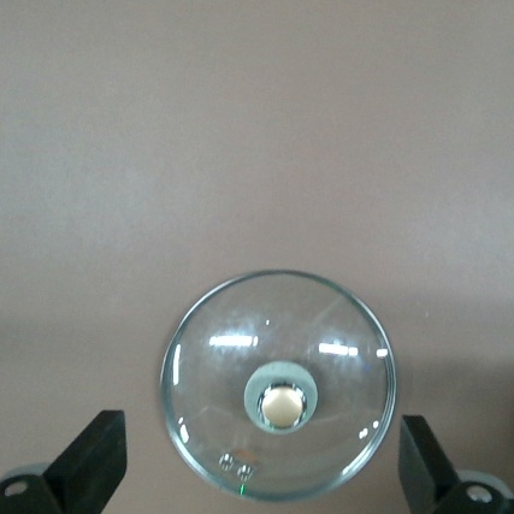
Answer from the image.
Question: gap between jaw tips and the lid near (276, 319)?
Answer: 12.4 in

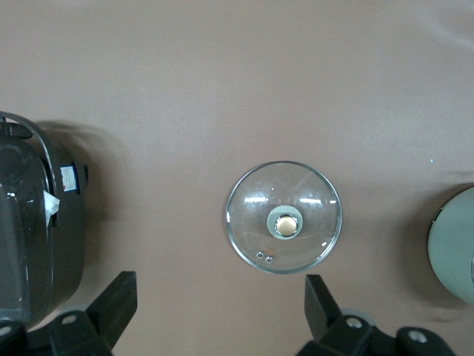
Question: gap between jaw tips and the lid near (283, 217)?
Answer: 15.4 in

